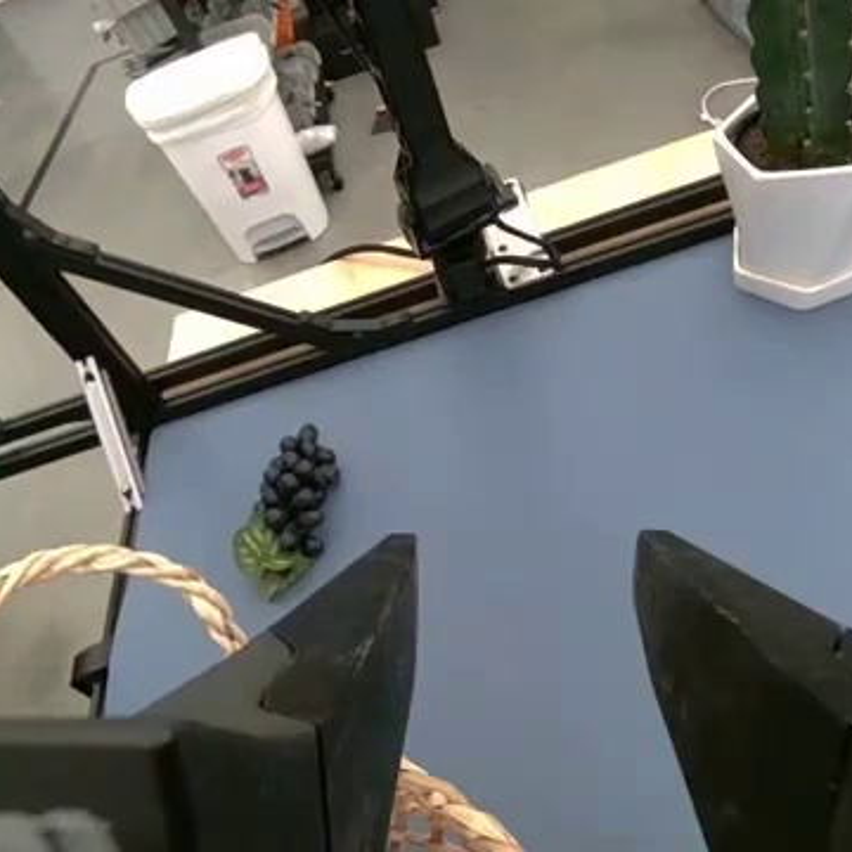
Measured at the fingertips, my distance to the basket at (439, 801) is 0.224 m.
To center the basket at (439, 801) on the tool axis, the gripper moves 0.015 m to the left and 0.182 m down.
